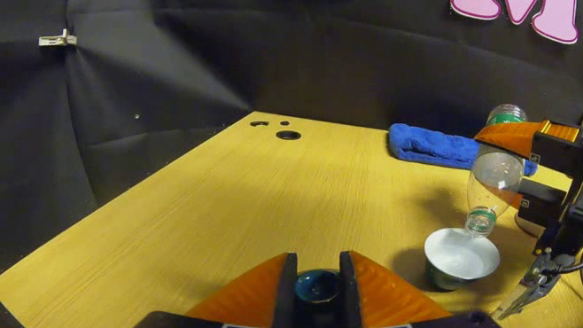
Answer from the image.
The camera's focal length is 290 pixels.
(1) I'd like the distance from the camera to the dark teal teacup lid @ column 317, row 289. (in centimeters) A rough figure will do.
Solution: 12 cm
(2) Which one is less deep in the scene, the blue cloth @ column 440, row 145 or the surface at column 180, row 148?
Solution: the blue cloth @ column 440, row 145
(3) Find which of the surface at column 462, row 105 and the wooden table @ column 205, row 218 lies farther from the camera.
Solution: the surface at column 462, row 105
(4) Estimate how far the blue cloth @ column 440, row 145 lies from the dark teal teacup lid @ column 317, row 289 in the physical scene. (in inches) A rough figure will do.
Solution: 21 in
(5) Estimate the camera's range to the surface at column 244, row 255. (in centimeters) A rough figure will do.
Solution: 28 cm
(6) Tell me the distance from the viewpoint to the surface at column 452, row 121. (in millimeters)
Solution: 593 mm
